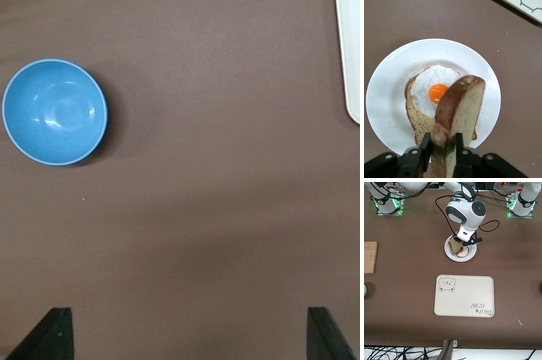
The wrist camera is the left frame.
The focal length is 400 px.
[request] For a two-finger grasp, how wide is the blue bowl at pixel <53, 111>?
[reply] Approximately 14.2 centimeters
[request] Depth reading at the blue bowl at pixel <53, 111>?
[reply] Approximately 55.2 centimeters
